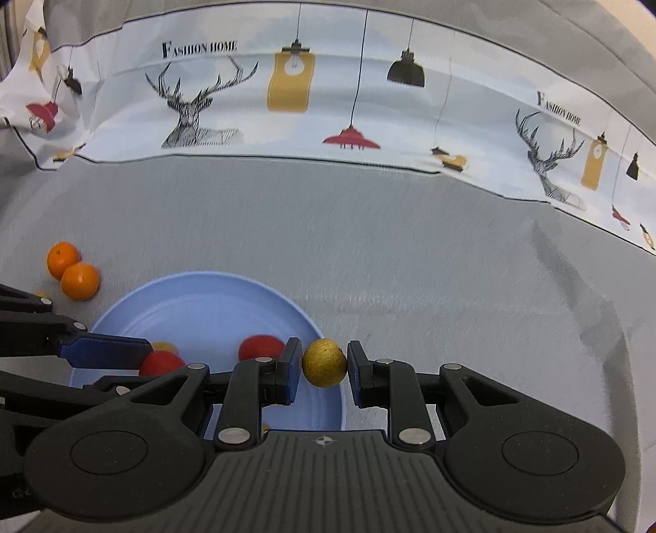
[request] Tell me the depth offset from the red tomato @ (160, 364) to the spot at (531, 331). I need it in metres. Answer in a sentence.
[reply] I'd say 0.113 meters.
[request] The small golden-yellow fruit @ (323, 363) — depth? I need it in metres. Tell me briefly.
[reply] Approximately 0.138 meters.
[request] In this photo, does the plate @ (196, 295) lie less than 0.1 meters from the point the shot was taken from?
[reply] No
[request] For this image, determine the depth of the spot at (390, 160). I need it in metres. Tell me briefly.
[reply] Around 0.386 meters.
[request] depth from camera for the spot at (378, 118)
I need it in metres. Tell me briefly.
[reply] Estimated at 0.423 meters.
